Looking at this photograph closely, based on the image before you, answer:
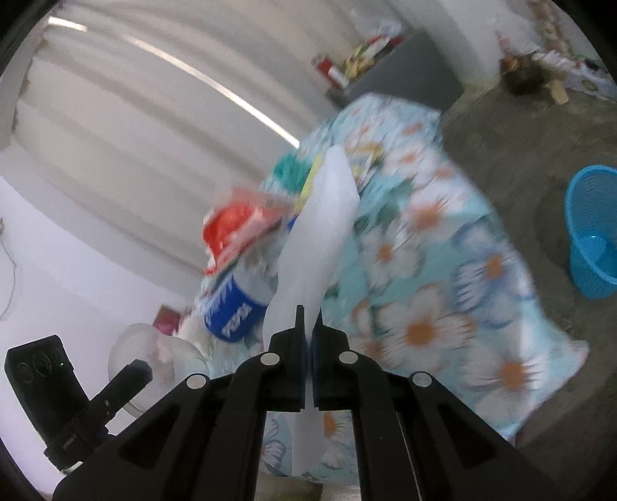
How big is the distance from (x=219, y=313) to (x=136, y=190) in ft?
4.493

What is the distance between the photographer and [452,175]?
0.184m

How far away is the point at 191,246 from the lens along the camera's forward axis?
57.76 inches

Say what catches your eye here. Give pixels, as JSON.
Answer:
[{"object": "blue basket", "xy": [594, 231]}]

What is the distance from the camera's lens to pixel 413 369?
134mm

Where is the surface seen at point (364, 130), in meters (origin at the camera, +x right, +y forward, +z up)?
(0.094, 0.337, 0.200)

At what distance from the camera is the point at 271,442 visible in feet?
0.568

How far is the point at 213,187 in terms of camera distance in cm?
126.8

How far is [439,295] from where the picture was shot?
147 mm

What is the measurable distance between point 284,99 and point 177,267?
122.4 centimetres

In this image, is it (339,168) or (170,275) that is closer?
(339,168)

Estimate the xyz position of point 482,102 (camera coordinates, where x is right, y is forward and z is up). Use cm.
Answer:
(81.3, 69.6, 70.5)

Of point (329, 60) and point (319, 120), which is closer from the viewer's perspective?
point (329, 60)

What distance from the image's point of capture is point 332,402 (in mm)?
65

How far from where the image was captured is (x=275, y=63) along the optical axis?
0.853 meters

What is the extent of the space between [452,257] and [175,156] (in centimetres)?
137.9

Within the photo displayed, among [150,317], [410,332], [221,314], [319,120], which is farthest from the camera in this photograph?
[150,317]

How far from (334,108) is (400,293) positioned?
44.84 inches
